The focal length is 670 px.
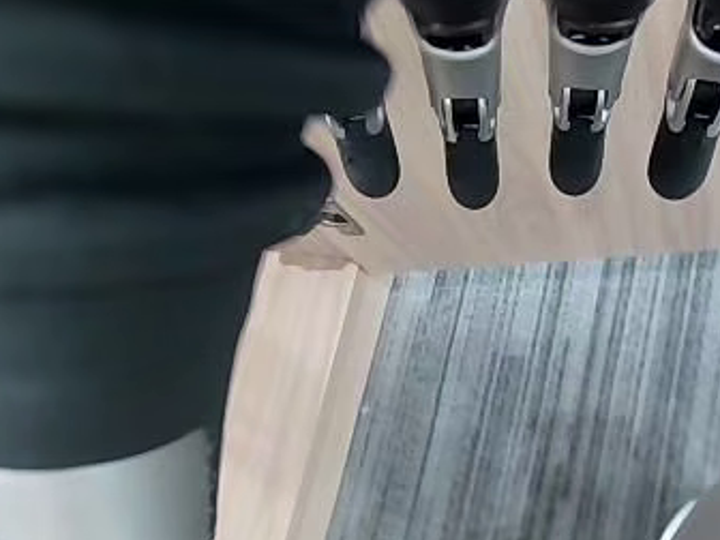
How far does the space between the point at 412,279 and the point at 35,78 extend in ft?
2.06

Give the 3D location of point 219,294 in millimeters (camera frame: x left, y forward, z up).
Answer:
(13, 64, -2)

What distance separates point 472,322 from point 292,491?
0.23 metres

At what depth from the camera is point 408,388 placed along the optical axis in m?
0.64

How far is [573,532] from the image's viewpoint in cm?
53.4

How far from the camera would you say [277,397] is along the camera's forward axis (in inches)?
24.26

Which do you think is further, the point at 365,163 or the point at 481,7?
the point at 365,163

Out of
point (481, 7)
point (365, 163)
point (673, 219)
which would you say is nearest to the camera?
point (481, 7)

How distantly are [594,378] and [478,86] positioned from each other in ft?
1.57

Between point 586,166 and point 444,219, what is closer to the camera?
point 586,166

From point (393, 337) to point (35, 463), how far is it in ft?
1.98

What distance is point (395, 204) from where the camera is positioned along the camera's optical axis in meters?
0.52

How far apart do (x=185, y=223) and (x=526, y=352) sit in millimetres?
576

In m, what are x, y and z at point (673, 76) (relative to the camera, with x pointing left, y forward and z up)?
(-0.068, 0.146, 0.042)

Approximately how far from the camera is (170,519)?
0.224ft

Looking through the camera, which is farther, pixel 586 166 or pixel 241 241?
pixel 586 166

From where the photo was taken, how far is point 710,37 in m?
0.12

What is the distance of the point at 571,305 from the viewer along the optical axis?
1.976ft

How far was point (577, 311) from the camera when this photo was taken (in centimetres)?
59.8

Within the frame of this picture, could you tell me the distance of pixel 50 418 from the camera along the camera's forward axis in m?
0.06

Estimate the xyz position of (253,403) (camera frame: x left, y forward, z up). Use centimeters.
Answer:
(9.6, 62.2, -12.2)

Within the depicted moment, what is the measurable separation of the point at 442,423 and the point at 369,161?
0.48 metres

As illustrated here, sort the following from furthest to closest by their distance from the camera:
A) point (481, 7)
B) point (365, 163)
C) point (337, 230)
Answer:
point (337, 230) → point (365, 163) → point (481, 7)
